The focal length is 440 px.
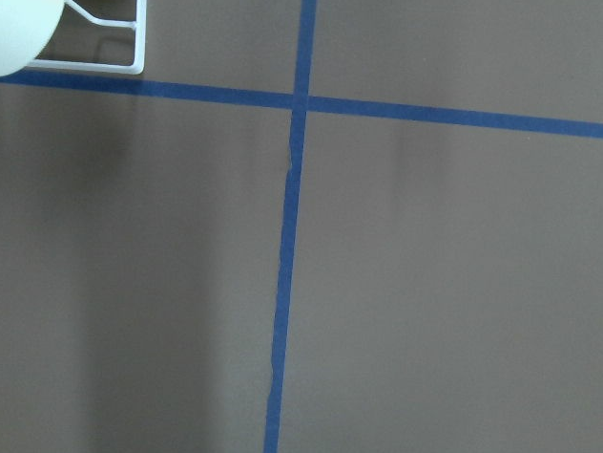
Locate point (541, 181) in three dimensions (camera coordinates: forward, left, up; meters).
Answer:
(0.304, -0.166, 0.031)

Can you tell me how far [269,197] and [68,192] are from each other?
133mm

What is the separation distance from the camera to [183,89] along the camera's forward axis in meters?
0.288

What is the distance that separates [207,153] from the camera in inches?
11.53

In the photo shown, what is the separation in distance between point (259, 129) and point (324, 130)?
0.142 ft

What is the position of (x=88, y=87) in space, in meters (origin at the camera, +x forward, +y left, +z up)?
(0.285, 0.138, 0.090)

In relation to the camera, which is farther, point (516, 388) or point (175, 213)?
point (516, 388)

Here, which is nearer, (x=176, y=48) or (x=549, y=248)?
(x=176, y=48)

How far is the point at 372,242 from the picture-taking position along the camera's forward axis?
0.998 ft

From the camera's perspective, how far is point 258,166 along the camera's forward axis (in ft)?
0.969

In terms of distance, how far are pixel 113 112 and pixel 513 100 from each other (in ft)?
0.875

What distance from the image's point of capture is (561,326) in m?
0.317

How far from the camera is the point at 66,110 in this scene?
0.286 m

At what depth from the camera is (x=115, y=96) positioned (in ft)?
0.939

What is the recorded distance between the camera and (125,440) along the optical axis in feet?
1.023

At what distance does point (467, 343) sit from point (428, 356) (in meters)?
0.029

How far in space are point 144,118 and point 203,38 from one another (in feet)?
0.210

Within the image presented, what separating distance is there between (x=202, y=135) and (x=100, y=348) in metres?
0.162

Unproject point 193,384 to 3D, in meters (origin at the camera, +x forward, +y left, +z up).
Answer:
(0.310, 0.076, -0.111)

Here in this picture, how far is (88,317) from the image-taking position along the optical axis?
30.1cm

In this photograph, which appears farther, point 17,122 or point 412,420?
point 412,420
